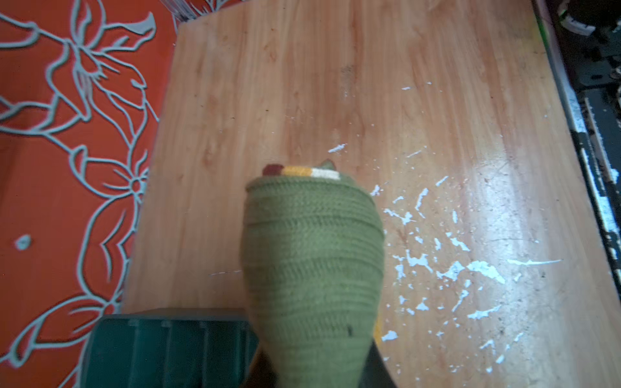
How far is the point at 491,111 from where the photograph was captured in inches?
11.85

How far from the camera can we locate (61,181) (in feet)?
1.191

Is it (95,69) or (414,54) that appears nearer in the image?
(414,54)

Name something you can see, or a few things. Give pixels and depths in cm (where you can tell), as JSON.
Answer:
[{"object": "wooden tabletop", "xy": [335, 84], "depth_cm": 38.5}, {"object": "olive green sock", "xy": [312, 262]}, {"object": "dark green bin", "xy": [168, 346], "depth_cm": 28.2}]

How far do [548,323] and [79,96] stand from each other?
75.2cm

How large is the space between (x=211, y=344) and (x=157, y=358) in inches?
4.10

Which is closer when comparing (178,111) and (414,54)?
(414,54)

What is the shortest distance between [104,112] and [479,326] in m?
0.690

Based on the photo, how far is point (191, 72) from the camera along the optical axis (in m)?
0.508

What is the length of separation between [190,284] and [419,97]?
1.551 ft

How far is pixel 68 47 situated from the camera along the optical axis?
38.0 centimetres

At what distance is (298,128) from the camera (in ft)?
1.270

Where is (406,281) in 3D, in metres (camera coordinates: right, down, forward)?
(0.119, 0.114, 0.283)

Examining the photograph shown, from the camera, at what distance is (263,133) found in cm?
40.7

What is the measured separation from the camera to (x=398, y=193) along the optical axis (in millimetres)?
312

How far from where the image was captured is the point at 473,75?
1.048ft

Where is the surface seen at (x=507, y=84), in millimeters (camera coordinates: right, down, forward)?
(268, -135, 303)

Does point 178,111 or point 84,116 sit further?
point 178,111
